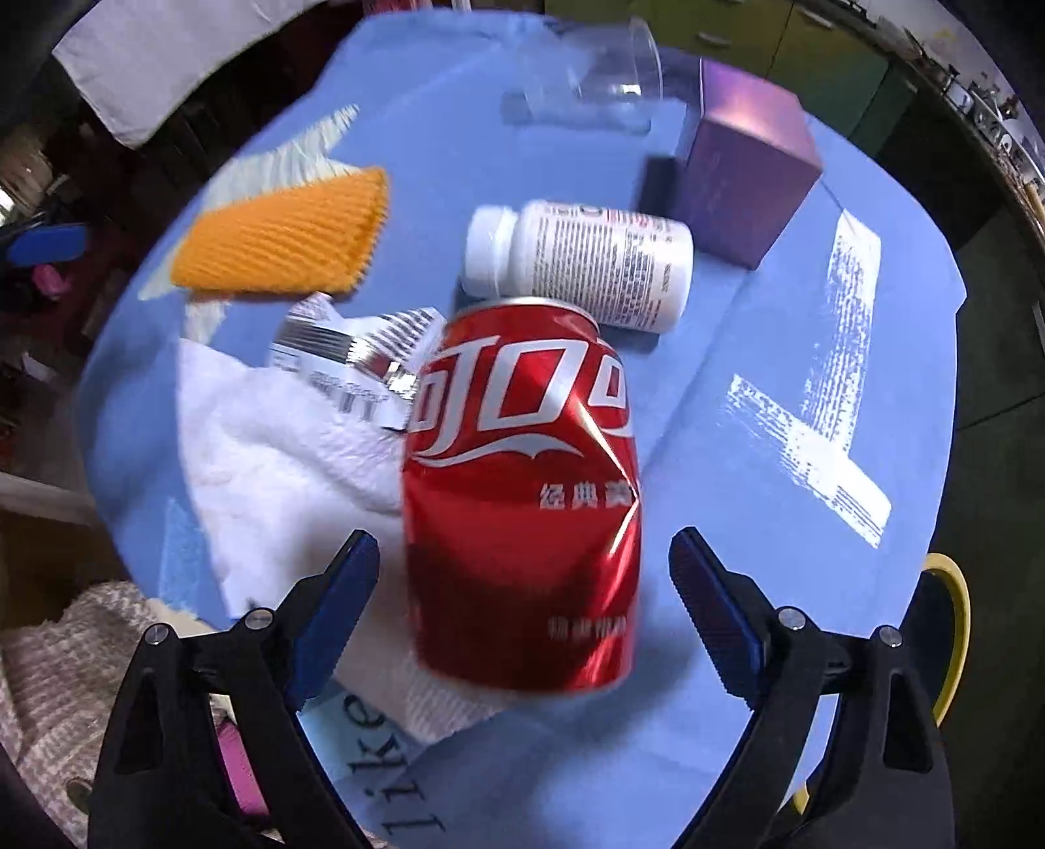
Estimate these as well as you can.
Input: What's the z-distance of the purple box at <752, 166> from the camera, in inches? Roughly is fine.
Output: Roughly 4in.
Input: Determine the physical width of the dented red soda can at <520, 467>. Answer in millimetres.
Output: Roughly 63mm.
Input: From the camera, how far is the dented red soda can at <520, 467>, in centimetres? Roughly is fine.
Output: Roughly 10cm.
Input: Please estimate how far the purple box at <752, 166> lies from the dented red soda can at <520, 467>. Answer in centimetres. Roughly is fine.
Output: Roughly 15cm.
